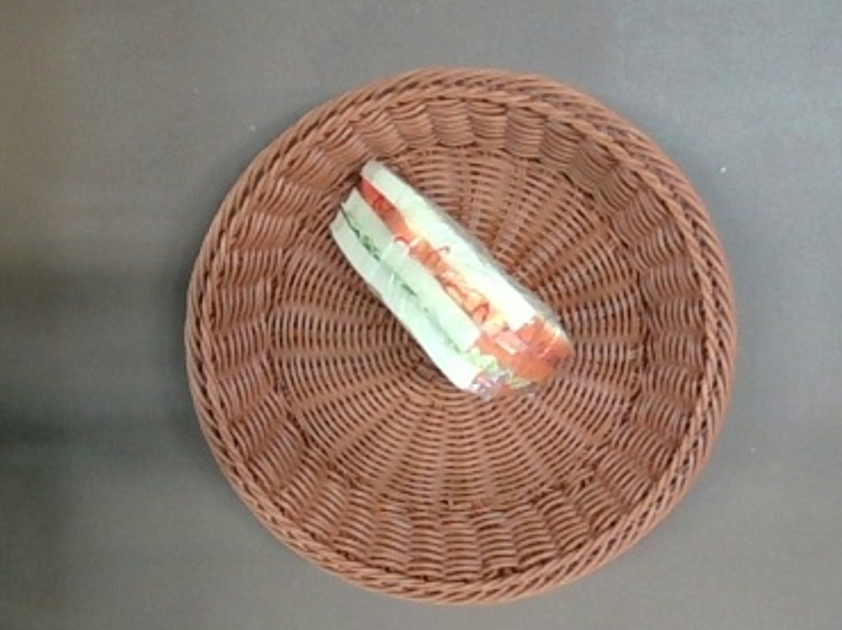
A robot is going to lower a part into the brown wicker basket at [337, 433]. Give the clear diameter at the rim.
about 27.5 cm
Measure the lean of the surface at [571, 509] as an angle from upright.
about 33 degrees
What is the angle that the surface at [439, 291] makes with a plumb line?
about 42 degrees
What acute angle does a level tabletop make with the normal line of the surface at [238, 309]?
about 32 degrees
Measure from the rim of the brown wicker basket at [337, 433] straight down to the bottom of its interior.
about 4.4 cm
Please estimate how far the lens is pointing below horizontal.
about 79 degrees
